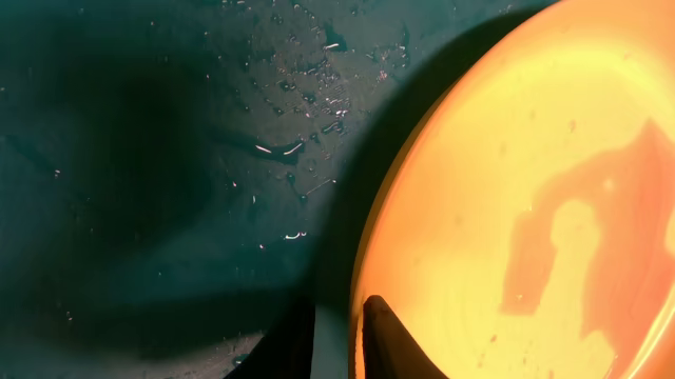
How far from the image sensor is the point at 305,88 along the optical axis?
88 mm

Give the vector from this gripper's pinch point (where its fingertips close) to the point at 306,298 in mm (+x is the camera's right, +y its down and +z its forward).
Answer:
(-9, -3, 2)

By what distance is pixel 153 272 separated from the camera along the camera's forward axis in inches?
3.32

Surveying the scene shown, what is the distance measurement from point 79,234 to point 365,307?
71 millimetres

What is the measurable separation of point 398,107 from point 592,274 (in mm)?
128

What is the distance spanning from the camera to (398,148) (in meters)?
0.100

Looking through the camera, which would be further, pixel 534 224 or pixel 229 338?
pixel 534 224

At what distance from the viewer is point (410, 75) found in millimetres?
97

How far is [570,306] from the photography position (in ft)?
0.500

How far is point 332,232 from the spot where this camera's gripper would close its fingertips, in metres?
0.022

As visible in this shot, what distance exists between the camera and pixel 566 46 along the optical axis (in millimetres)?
120

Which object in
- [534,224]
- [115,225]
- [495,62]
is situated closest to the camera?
[115,225]

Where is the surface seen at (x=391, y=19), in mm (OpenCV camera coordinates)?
(14, -46, 92)

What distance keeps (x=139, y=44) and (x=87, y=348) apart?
2.90 inches

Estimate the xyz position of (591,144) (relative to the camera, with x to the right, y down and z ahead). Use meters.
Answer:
(0.101, -0.018, 0.136)

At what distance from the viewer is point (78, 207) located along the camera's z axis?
0.077 meters

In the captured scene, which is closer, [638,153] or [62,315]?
[62,315]

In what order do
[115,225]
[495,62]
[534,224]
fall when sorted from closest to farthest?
1. [115,225]
2. [495,62]
3. [534,224]

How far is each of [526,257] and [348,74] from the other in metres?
0.104

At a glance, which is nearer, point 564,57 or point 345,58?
point 345,58

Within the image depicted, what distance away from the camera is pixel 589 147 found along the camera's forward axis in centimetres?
13.6

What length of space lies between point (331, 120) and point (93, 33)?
0.056m

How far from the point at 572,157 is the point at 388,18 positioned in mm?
95

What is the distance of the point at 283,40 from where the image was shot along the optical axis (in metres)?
0.084

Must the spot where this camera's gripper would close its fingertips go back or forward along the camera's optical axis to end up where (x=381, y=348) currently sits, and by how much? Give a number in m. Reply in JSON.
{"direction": "back", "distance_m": 0.028}

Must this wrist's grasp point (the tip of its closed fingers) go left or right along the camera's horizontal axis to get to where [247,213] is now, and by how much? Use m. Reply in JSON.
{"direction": "left", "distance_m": 0.023}

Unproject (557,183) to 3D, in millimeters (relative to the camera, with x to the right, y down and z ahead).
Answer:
(86, -3, 134)
